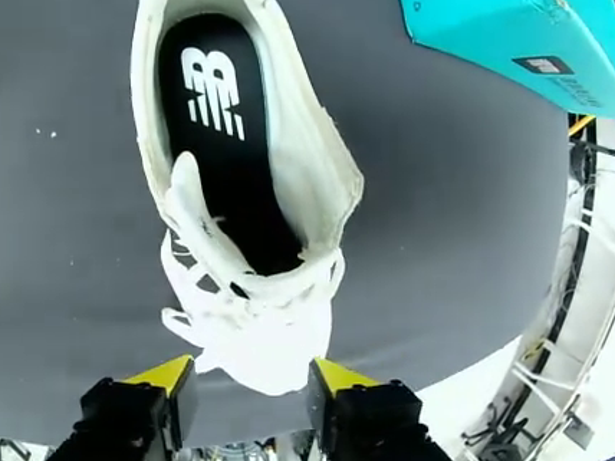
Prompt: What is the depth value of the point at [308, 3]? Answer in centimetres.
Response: 18.9 centimetres

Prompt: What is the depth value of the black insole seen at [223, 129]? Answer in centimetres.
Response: 16.2 centimetres

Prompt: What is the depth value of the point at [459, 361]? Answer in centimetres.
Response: 37.5 centimetres

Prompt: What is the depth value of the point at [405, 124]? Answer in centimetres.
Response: 24.3 centimetres

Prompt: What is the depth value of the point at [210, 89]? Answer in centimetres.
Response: 15.2 centimetres

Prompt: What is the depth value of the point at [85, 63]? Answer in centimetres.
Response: 14.8 centimetres

